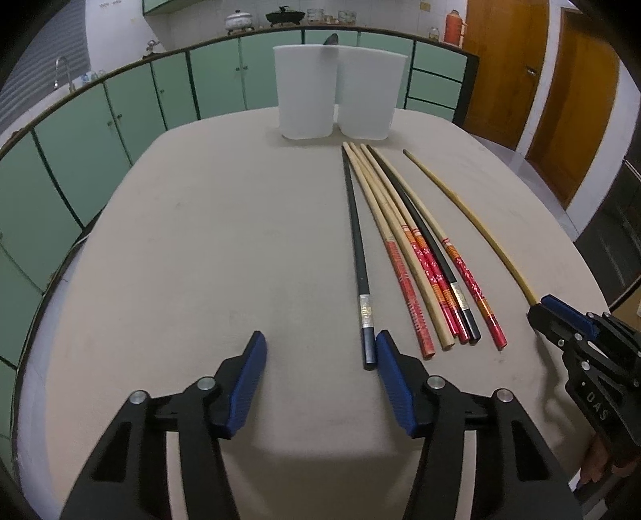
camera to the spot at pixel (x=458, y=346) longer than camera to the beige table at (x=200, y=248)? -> no
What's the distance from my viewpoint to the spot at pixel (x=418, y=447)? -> 3.5 inches
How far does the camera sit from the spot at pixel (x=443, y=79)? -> 43.5 inches
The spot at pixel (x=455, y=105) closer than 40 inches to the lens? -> no
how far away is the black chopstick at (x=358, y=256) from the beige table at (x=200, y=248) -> 4.4 inches
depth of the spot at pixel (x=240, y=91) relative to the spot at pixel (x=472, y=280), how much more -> 50.2 inches
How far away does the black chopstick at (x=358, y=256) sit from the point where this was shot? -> 6.1 inches
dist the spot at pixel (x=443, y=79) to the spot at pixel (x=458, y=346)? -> 71.6 inches
